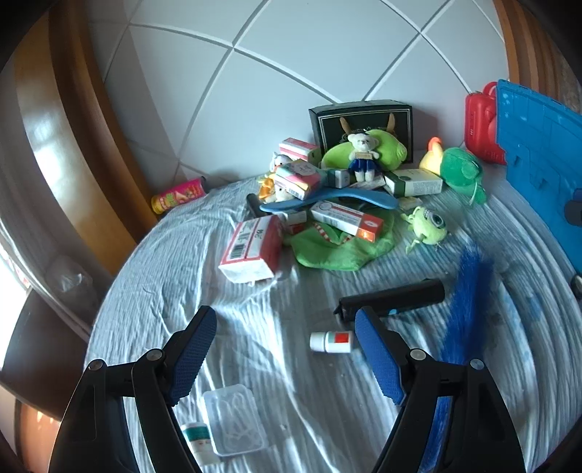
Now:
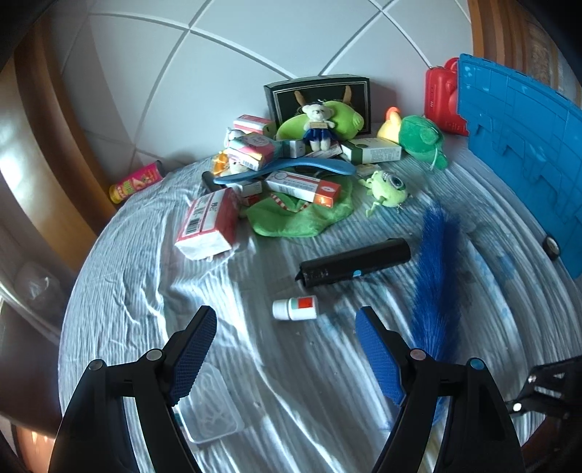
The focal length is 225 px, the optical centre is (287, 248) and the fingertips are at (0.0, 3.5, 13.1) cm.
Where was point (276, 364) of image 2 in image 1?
[307, 390]
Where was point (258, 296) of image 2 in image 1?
[297, 327]
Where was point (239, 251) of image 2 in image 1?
[282, 280]
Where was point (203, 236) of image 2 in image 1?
[247, 262]
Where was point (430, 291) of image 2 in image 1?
[459, 332]
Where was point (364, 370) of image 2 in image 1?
[387, 403]
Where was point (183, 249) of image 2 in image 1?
[225, 272]
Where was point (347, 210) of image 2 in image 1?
[388, 246]
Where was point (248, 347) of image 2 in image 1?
[282, 373]
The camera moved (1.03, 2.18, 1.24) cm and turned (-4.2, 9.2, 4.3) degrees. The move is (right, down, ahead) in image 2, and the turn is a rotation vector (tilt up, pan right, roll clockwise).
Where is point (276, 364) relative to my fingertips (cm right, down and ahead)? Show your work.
Same point in image 1: (307, 390)
Lens distortion: too large to triangulate
Estimated depth: about 22.2 cm
Right of the camera: about -1.1 cm
Down from the camera: about 12.6 cm
From the fingertips = (right, down, depth) - fingertips = (-1.1, 12.6, 22.2) - (0.0, 3.5, 13.1) = (-1.1, 9.1, 9.1) cm
Between the fingers? no
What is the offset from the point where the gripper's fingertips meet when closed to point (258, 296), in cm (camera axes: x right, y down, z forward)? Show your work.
Same point in image 1: (297, 327)
Lens distortion: too large to triangulate
Estimated depth: about 27.4 cm
Right of the camera: about -3.5 cm
Down from the camera: about 6.0 cm
From the fingertips = (right, down, depth) - fingertips = (-3.5, 6.0, 27.4) - (0.0, 3.5, 13.1) = (-3.5, 2.5, 14.3) cm
Between the fingers? no
